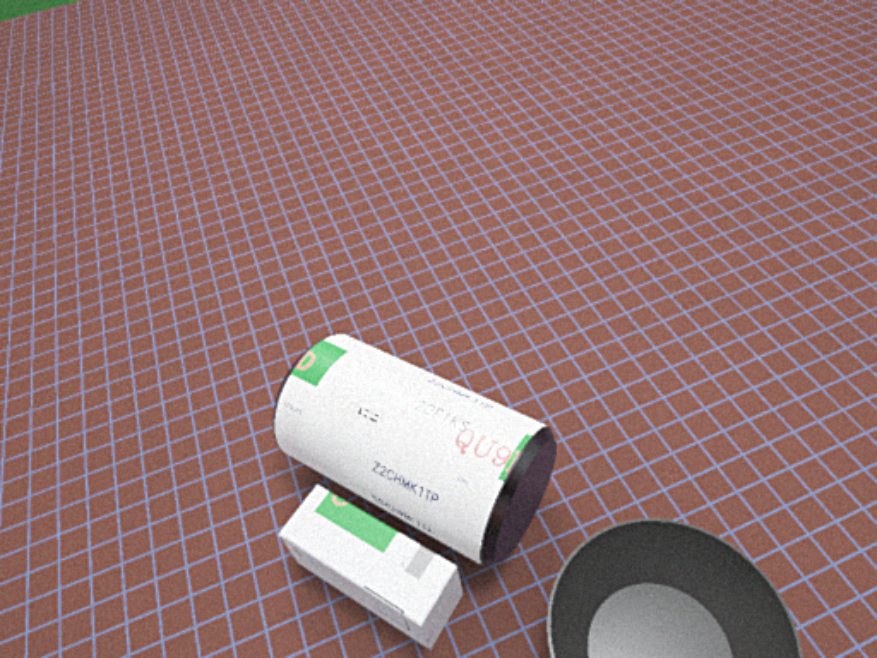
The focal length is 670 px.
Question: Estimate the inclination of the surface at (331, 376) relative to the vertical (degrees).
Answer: approx. 85 degrees

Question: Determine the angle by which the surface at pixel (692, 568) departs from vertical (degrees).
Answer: approx. 35 degrees

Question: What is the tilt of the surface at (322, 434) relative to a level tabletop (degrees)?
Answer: approx. 51 degrees

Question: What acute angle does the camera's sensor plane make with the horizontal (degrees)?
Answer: approx. 41 degrees

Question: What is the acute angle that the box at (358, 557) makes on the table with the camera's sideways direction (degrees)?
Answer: approx. 32 degrees

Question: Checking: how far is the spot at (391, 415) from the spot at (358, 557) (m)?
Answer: approx. 0.061 meters

